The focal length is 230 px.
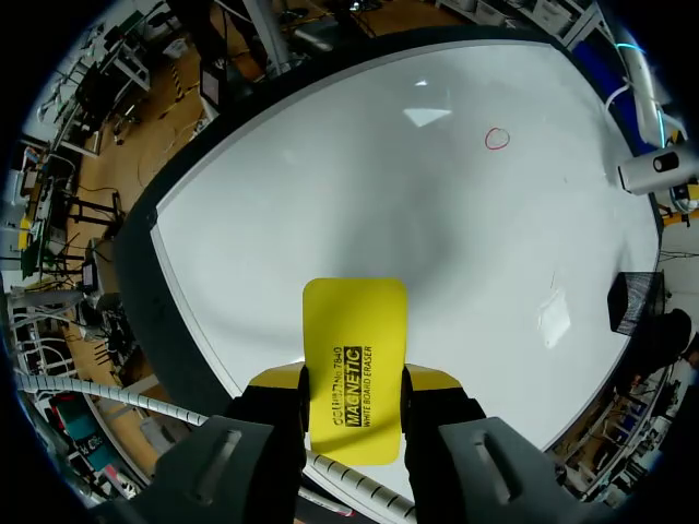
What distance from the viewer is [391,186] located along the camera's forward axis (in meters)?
0.18

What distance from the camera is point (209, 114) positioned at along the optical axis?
66.6cm

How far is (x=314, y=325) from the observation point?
94mm

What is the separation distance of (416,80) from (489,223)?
0.17m

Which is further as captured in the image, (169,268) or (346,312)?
(169,268)

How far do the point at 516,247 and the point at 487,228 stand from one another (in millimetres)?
37

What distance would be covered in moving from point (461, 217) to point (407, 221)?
0.161 feet

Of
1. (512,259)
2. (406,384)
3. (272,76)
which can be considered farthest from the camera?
(272,76)

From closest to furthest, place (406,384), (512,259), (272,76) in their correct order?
(406,384) < (512,259) < (272,76)

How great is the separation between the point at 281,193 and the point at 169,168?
180mm

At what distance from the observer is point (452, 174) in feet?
0.60

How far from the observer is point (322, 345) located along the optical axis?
9.2 cm

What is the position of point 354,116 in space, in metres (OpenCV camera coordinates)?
(-0.001, -0.144, 0.186)

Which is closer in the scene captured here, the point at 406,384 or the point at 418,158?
the point at 406,384

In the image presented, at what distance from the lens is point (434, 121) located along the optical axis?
183 millimetres

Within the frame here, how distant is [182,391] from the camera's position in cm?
19.4

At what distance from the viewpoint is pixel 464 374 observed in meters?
0.18

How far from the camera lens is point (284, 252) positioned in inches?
7.36

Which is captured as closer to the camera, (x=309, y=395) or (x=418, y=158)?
(x=309, y=395)

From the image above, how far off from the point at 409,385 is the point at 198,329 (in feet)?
0.70

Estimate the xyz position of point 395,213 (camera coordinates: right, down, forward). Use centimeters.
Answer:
(3.3, -4.4, 18.4)

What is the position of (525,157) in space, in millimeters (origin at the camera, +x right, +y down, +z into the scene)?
(186, -120, 179)

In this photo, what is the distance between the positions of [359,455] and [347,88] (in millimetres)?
295
